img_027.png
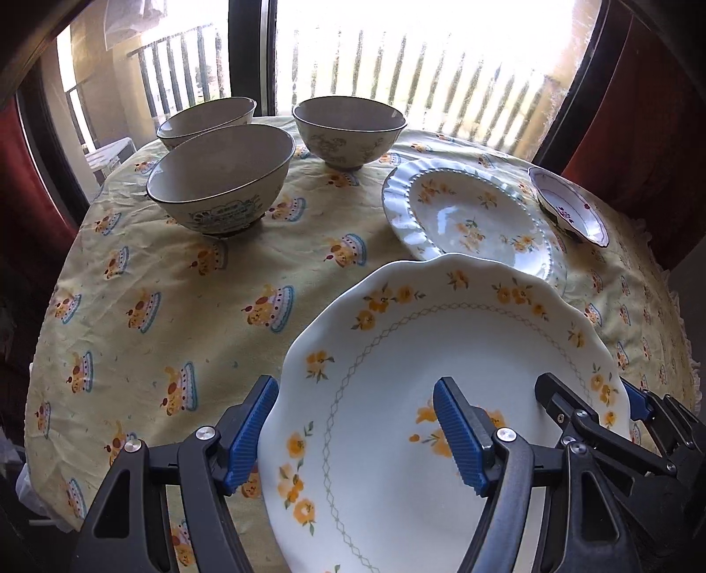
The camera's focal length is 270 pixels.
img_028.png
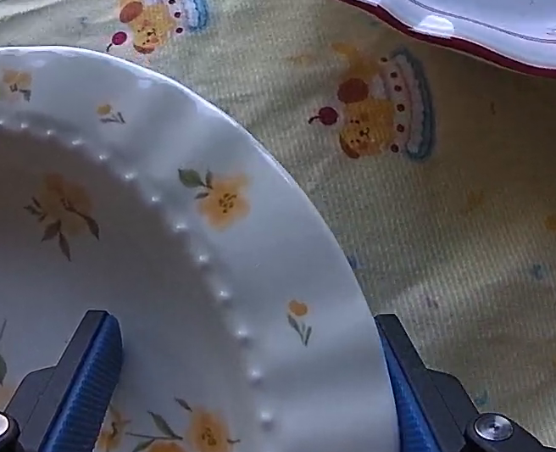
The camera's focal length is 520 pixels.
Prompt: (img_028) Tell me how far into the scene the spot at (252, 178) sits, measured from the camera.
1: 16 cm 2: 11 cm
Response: 2

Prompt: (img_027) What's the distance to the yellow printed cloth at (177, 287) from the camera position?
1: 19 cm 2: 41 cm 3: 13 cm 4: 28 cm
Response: 1

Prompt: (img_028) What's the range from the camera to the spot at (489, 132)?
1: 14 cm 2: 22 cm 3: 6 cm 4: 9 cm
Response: 1

